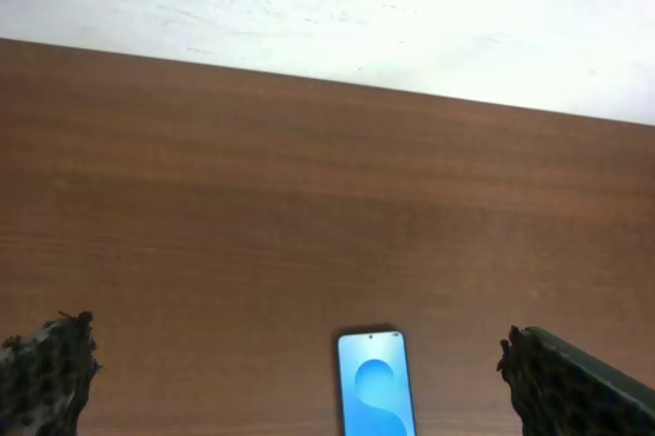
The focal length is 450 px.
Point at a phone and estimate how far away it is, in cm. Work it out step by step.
Position in the image: (373, 368)
Endpoints: (341, 388), (409, 382)
Size in pixels = √((409 - 341)² + (388 - 382)²) = 68 px
Real size ≈ 7.2 cm
Depth = focal length × real size / size in pixels = 450 × 7.2 / 68 = 47.6 cm
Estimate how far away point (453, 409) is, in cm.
48.0
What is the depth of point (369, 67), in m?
0.539
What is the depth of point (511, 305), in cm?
53.0
